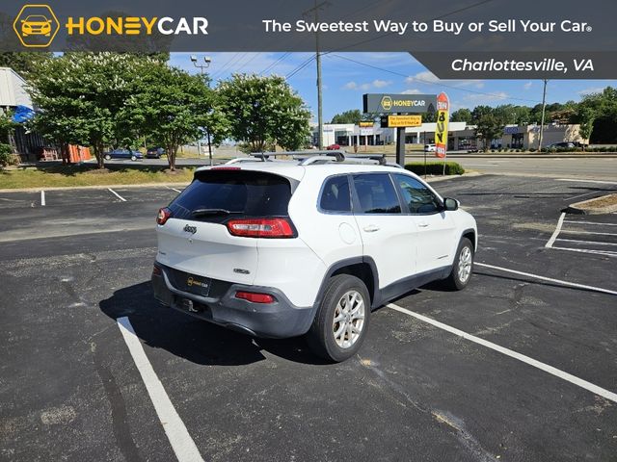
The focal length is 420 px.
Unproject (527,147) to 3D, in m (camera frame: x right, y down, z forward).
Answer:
(38.21, -14.53, 73.75)

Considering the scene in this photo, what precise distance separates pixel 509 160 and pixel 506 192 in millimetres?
31025

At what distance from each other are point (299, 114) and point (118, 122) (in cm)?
1211

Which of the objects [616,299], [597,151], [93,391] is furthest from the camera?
[597,151]

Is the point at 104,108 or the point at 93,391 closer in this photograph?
the point at 93,391

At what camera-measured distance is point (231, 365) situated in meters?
3.70

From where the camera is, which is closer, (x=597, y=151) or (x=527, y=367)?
(x=527, y=367)

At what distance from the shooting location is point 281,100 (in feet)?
95.9

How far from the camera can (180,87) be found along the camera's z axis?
83.0 ft

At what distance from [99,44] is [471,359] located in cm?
5208

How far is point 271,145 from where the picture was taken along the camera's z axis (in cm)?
3275

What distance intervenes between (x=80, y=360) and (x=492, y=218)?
36.4 ft

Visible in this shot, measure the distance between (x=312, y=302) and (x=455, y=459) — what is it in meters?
1.45

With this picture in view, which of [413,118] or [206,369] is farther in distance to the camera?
[413,118]

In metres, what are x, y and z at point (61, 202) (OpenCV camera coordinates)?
(-9.66, -1.11, 16.53)

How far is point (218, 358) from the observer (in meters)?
3.81

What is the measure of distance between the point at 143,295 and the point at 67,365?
73.5 inches

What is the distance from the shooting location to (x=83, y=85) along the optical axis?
2381 cm

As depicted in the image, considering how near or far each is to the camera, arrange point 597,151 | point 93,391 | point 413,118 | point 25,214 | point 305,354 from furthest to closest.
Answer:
1. point 597,151
2. point 413,118
3. point 25,214
4. point 305,354
5. point 93,391

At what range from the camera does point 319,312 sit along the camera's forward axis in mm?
3498

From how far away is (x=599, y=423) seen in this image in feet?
9.56

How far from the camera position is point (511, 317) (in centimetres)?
480

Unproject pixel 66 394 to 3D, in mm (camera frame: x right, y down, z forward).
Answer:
(-1862, 1255, 3250)
